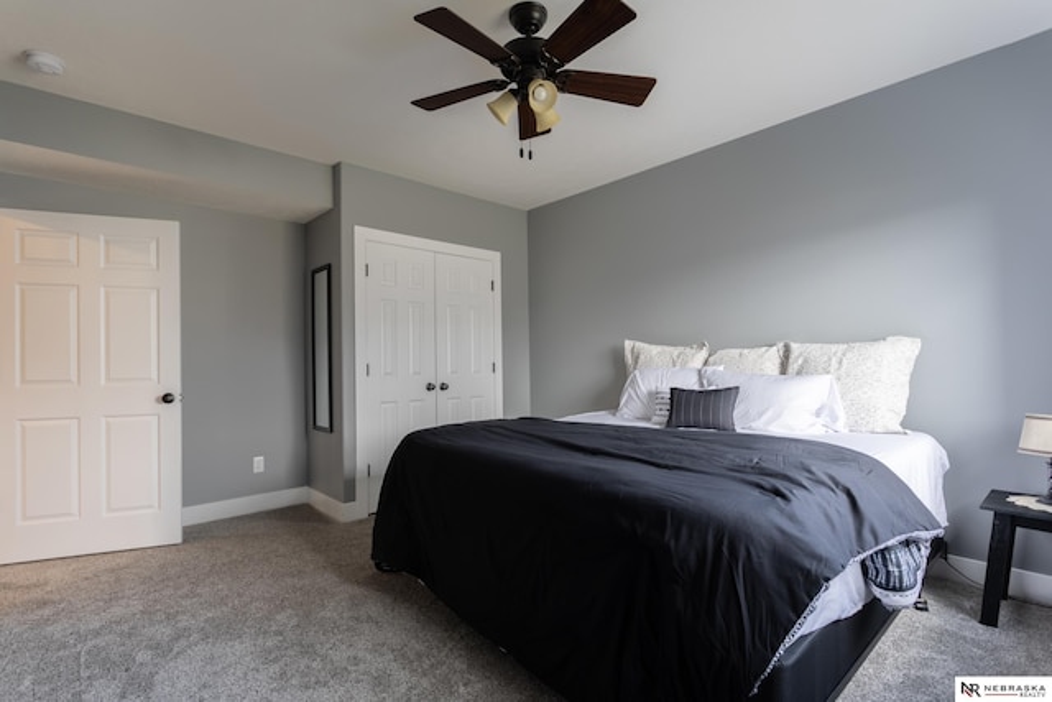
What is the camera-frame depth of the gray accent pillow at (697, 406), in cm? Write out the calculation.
Edges: (668, 405), (735, 409)
True span parallel to the image plane ≈ 35.6 cm
Span in the image = sqrt((735 - 668)^2 + (409 - 405)^2) = 67 px
Focal length ≈ 510 px
Distance = focal length * true span / span in the image = 510 * 35.6 / 67 = 271.0 cm
